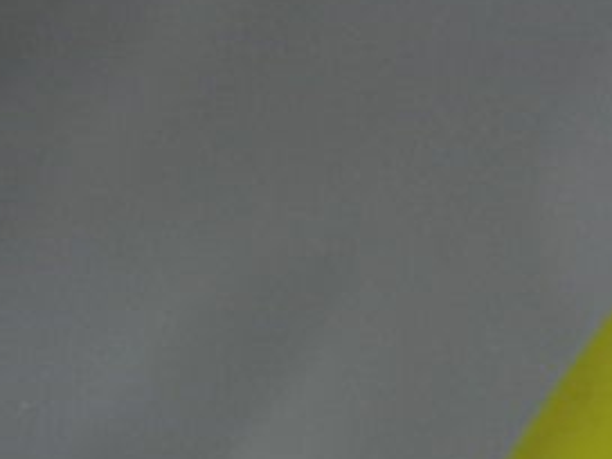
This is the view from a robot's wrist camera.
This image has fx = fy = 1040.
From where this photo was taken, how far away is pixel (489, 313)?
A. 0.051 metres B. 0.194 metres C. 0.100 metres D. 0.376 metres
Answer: D. 0.376 metres
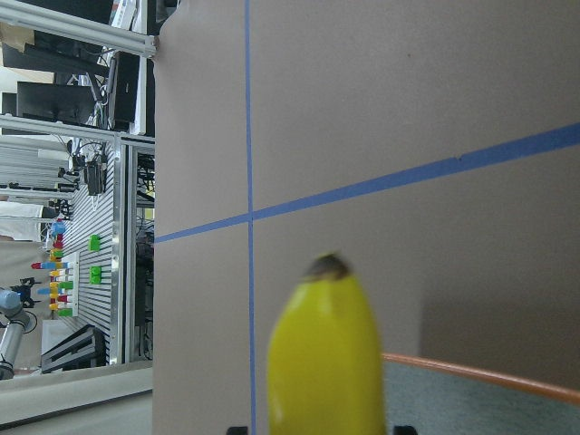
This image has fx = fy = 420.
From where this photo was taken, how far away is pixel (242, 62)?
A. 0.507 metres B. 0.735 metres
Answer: A. 0.507 metres
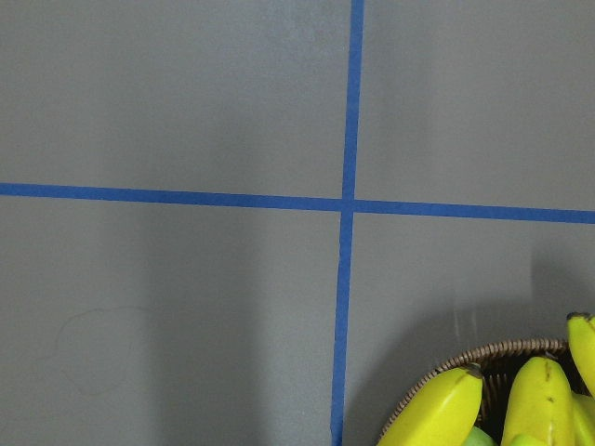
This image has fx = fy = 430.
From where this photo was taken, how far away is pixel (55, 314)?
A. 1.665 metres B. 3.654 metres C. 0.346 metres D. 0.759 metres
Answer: C. 0.346 metres
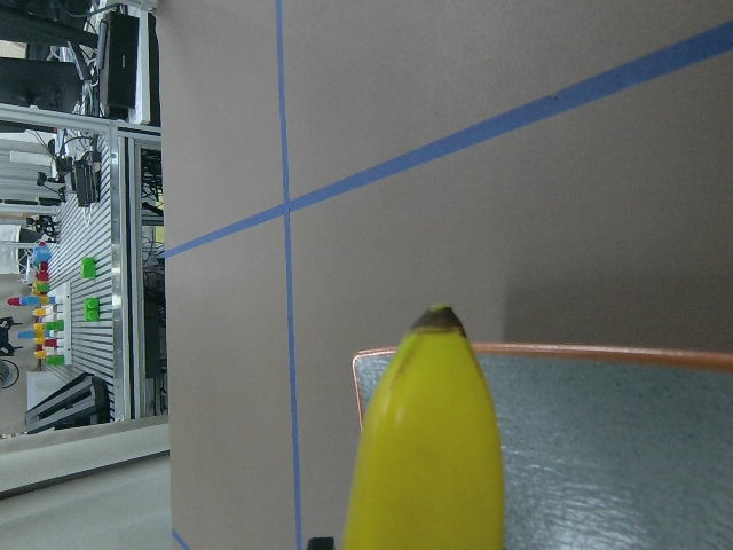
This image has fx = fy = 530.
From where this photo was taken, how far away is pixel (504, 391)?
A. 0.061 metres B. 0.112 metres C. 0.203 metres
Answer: C. 0.203 metres
